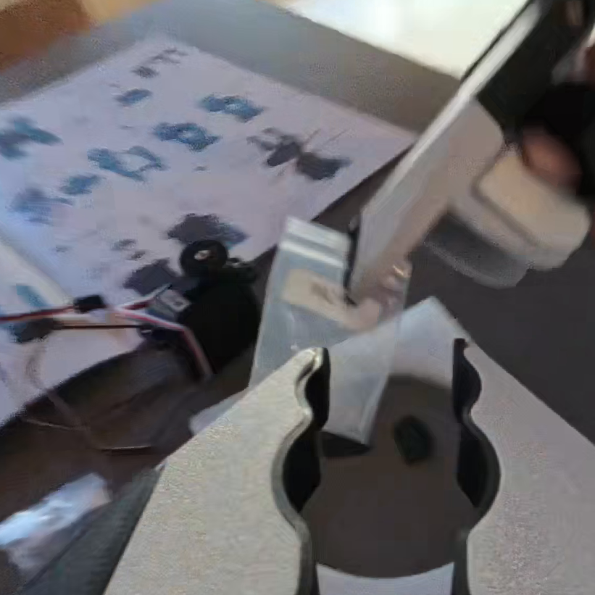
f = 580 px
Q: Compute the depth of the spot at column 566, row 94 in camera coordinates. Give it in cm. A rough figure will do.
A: 18 cm
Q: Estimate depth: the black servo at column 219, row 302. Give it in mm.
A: 260 mm
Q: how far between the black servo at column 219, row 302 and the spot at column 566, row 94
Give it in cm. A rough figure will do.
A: 15 cm
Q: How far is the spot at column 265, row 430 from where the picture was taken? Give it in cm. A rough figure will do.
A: 10 cm
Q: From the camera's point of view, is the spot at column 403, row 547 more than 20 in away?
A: nope
